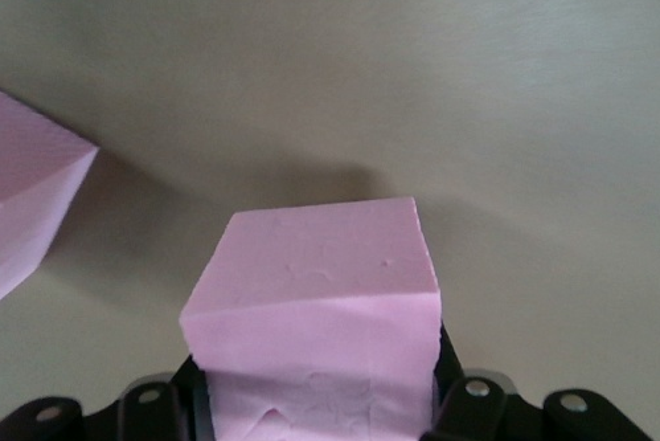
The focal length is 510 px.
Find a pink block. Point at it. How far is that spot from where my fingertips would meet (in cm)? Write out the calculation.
Where the fingertips would meet: at (327, 339), depth: about 16.4 cm
Pink block: at (310, 319), depth: about 11.7 cm
Forward = object depth - fingertip depth = 11.7 - 16.4 = -4.7 cm
Right of the fingertips: about -0.1 cm
Down from the fingertips: about -2.2 cm
Distance = sqrt(forward^2 + right^2 + down^2) = sqrt((-4.7)^2 + (-0.1)^2 + (-2.2)^2) = 5.2 cm
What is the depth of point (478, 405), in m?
0.11
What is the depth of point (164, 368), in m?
0.23
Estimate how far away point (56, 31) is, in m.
0.19
